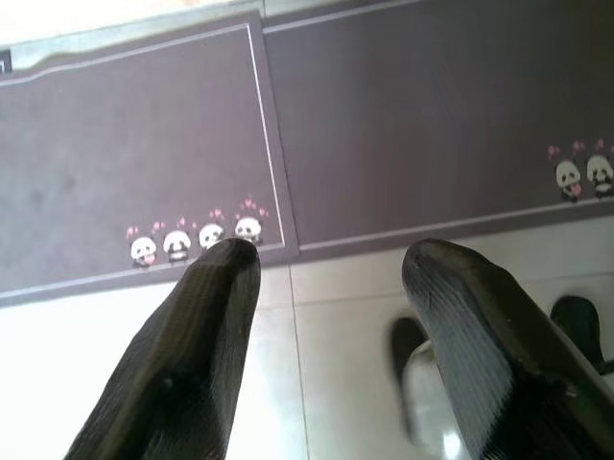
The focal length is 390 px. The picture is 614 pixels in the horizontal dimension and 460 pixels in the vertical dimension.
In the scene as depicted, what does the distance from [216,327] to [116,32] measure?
33.34 inches

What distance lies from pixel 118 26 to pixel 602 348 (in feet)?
3.286

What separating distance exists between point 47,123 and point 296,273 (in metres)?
0.558

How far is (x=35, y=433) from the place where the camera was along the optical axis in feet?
2.296

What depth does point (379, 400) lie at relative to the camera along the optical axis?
61.9 centimetres

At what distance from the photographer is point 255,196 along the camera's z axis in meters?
0.667

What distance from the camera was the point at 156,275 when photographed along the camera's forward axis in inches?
26.78

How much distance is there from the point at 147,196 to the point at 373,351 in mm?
477

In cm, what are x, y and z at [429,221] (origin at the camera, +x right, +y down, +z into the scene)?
(19.9, -1.0, 63.5)

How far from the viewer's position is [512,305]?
2.55 inches

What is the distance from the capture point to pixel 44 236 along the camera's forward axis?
0.717m

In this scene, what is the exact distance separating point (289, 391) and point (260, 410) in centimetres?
6.0

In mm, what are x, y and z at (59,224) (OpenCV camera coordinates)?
(-462, -5, 714)

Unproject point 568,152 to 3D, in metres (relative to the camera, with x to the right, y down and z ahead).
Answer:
(0.423, -0.122, 0.623)

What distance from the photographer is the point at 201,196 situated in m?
0.680

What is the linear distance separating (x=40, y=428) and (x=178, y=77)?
0.690m

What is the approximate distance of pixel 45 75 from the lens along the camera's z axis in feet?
2.434

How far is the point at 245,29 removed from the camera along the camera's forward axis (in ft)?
2.281
